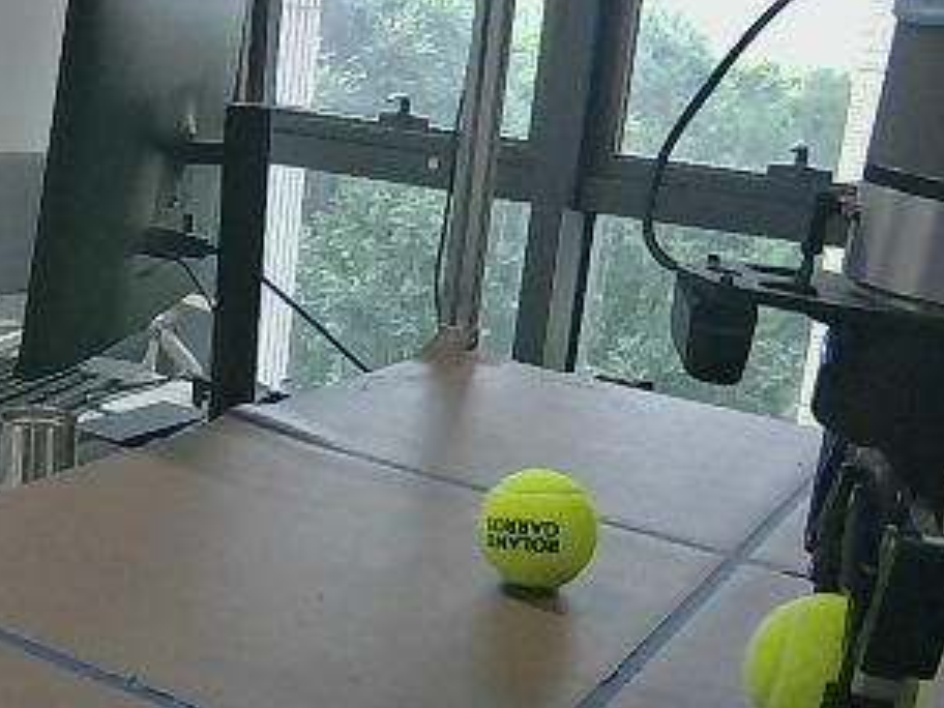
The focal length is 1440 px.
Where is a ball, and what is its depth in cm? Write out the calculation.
Position in the image: (541, 523)
Edge pixels: (479, 529), (597, 529)
Apparent size = 597 - 479 = 118 px
Real size ≈ 6.6 cm
Depth = focal length · real size / apparent size = 1440 · 6.6 / 118 = 80.5 cm
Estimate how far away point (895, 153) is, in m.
0.515
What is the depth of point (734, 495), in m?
1.049
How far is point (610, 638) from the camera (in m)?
0.771
